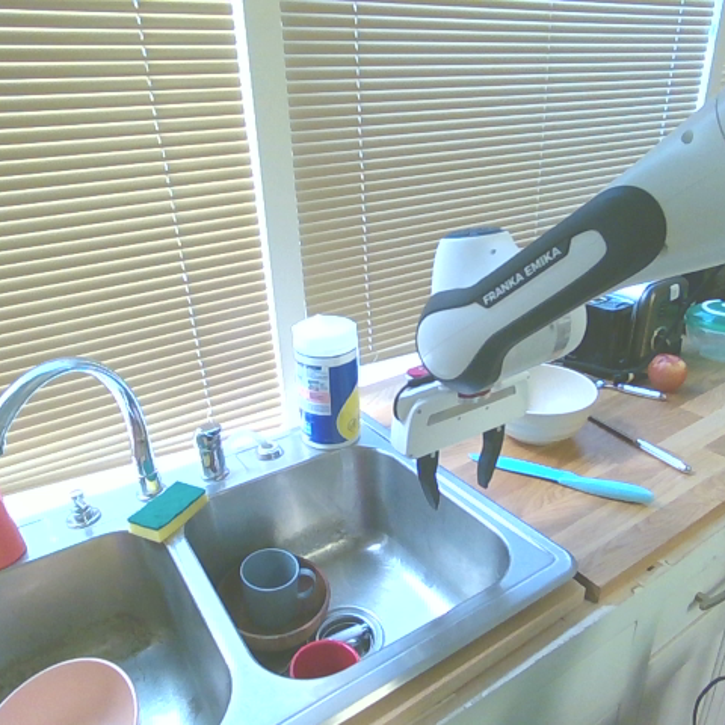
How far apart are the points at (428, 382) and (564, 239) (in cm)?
27.9
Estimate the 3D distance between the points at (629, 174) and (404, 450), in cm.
38.1
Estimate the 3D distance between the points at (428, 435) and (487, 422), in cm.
9.2
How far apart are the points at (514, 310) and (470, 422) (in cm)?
26.8
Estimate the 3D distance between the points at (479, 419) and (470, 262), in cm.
20.9
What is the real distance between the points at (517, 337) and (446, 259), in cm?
17.4
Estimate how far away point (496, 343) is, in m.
0.51
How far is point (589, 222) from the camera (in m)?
0.43
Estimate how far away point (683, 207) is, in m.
0.40
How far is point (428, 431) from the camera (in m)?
0.70
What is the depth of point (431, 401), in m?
0.69
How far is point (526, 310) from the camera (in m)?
0.48
